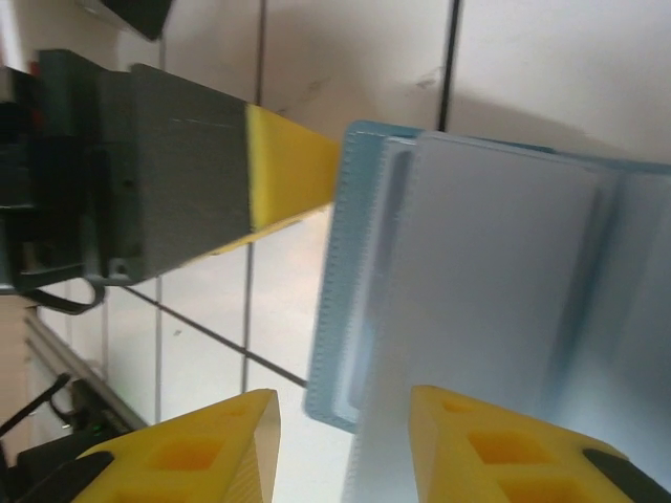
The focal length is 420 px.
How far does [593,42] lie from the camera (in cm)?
10.8

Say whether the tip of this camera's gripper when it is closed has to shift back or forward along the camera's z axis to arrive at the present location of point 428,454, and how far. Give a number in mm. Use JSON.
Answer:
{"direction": "back", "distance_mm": 17}

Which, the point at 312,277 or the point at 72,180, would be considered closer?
the point at 72,180

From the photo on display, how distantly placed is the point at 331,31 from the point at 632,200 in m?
0.126

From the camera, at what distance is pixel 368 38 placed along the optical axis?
0.155 metres

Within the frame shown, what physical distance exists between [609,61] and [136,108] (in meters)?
0.125

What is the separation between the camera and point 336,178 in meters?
0.133

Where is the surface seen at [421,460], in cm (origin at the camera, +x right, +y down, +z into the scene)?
(1.7, 4.0, 8.1)

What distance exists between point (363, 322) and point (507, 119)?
77mm

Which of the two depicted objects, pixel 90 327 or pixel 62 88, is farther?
pixel 90 327

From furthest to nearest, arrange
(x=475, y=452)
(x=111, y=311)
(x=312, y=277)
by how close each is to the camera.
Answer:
(x=111, y=311) > (x=312, y=277) > (x=475, y=452)

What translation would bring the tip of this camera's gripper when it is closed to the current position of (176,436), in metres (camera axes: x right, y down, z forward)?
(-0.029, -0.004, -0.023)

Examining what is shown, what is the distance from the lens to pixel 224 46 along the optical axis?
214 mm

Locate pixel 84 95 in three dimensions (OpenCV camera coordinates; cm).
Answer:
(-7.0, -4.5, 11.5)

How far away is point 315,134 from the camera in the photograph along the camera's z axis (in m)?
0.126

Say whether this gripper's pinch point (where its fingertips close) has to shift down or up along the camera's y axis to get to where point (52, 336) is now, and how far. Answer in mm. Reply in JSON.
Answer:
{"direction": "down", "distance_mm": 58}

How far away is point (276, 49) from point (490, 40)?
4.00 inches

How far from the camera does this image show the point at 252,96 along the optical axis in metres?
0.202

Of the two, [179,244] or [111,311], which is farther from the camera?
[111,311]

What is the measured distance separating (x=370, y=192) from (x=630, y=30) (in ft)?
0.255

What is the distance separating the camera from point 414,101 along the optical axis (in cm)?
14.5

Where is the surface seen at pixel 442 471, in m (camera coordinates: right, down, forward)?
(0.018, 0.035, 0.067)

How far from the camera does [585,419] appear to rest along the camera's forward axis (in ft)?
0.350

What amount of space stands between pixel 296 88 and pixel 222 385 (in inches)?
6.59

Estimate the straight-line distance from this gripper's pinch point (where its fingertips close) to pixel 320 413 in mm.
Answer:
60

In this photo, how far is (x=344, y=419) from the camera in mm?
146

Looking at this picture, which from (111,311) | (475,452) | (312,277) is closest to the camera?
(475,452)
